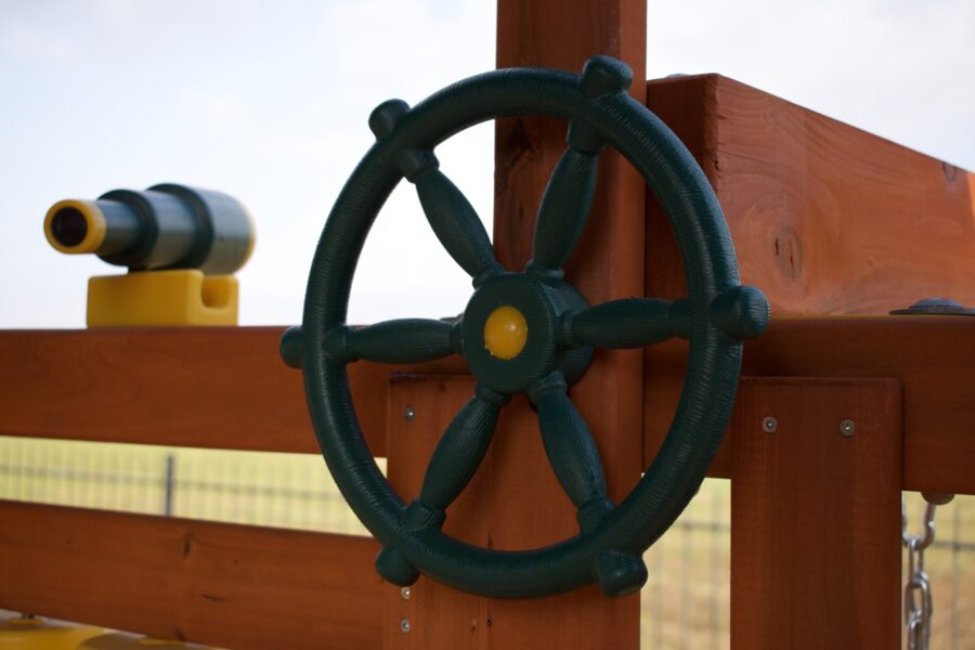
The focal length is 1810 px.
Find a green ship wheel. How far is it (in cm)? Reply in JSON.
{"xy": [524, 334], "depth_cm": 140.7}
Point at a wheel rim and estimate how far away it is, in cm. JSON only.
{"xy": [703, 335], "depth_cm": 130.7}
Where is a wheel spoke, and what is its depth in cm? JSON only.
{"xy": [574, 174], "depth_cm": 139.3}
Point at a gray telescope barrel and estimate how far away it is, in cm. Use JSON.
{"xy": [155, 230], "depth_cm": 222.7}
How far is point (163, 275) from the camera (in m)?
2.212
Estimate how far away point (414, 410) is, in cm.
158.5
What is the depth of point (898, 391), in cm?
136.9
